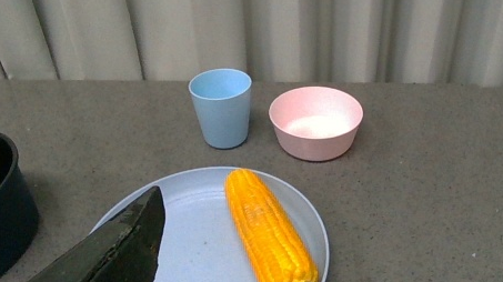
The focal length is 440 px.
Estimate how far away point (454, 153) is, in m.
0.560
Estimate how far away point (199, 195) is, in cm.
48.4
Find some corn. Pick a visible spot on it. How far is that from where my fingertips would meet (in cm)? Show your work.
Where the fingertips would meet: at (336, 198), depth ≈ 10.0 cm
Corn: at (284, 268), depth ≈ 35.5 cm
Forward = object depth - fingertip depth = 35.5 - 10.0 = 25.5 cm
Right of the fingertips ≈ -2.1 cm
Down from the fingertips ≈ 11.4 cm
Distance = √(forward² + right² + down²) = √(25.5² + (-2.1)² + 11.4²) = 28.0 cm
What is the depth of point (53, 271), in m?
0.071
